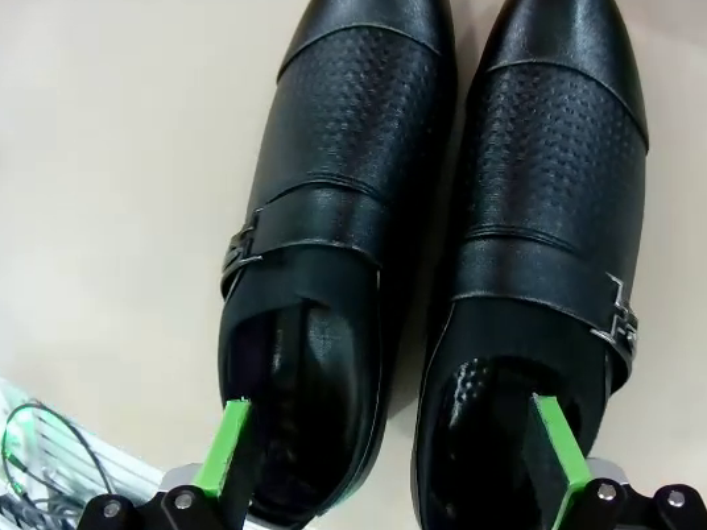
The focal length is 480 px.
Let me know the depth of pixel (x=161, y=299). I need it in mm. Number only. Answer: 282
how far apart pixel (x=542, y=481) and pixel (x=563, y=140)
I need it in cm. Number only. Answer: 11.2
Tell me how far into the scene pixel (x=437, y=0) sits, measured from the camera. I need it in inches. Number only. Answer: 7.1
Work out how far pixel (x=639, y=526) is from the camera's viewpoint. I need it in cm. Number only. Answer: 7.8
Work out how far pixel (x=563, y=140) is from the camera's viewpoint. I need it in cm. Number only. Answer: 15.1
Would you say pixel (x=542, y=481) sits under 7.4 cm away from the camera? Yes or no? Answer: no
